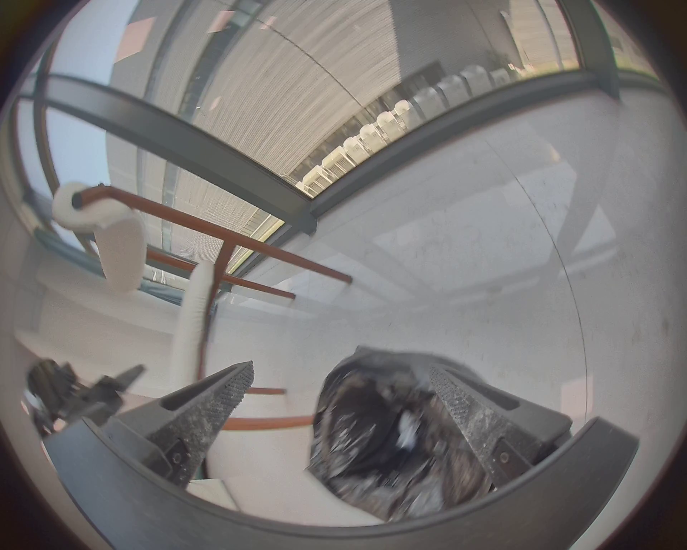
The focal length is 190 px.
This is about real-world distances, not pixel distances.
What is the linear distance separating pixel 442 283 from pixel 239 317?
1461mm

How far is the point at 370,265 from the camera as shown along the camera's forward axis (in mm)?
579

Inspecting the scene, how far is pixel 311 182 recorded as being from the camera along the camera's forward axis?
33.40 inches

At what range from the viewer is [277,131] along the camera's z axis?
2.009 feet

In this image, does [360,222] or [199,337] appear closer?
[199,337]

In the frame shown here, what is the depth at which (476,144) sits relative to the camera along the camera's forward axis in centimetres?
41.8

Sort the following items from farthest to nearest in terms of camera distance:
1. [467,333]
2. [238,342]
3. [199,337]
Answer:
[238,342] → [467,333] → [199,337]

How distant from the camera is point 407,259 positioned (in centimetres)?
48.9

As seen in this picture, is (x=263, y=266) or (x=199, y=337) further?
(x=263, y=266)

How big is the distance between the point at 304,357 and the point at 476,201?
0.77m

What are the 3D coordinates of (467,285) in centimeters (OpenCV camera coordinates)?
(28.3, 2.1, 36.8)

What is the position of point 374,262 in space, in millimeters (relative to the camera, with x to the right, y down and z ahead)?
(101, -42, 571)

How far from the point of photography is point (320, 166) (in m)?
0.77

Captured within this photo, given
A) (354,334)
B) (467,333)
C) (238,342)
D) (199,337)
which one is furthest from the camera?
(238,342)

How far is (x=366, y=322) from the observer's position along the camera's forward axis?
0.53m

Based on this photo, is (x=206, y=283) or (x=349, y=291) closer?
(x=206, y=283)

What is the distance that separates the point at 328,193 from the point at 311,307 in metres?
0.54

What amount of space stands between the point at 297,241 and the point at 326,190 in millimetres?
321

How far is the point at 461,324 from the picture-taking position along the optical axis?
0.36m

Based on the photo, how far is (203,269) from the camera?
31.4cm

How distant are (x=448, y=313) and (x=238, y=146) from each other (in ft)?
3.15

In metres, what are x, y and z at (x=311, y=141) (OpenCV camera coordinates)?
(-0.130, -0.570, 0.676)

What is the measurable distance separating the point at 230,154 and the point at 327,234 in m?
0.54
